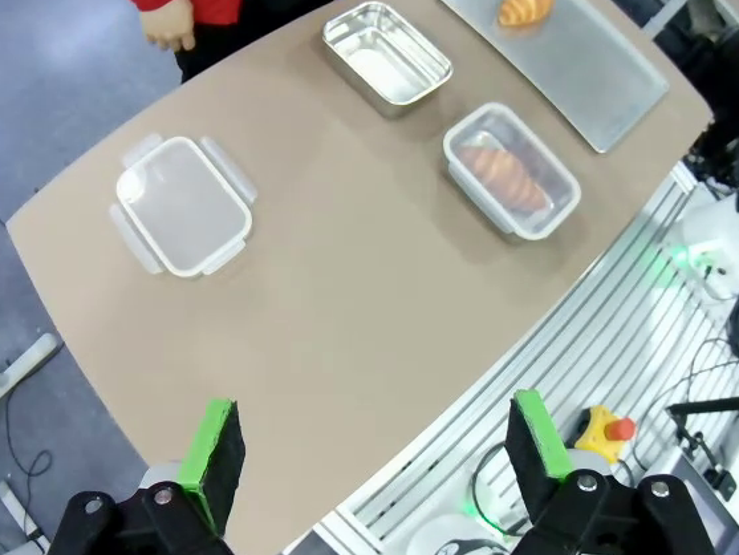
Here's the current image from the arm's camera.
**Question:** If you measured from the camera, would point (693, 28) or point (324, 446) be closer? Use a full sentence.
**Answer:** When point (693, 28) and point (324, 446) are compared by distance to the camera, the closer is point (324, 446).

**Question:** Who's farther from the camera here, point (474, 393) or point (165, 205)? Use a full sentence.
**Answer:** For point (474, 393) versus point (165, 205), the deeper object is point (474, 393).

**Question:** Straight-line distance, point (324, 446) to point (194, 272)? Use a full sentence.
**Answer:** In the real scene, point (324, 446) and point (194, 272) are separated by 26.8 centimetres, point to point.

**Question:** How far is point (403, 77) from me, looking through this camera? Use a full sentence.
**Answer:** Point (403, 77) has a depth from the camera of 69.8 centimetres.

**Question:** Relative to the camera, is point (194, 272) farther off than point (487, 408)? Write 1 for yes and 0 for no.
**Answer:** 0

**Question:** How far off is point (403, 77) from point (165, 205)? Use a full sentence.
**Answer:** Measured point to point, point (165, 205) and point (403, 77) are 40.1 centimetres apart.

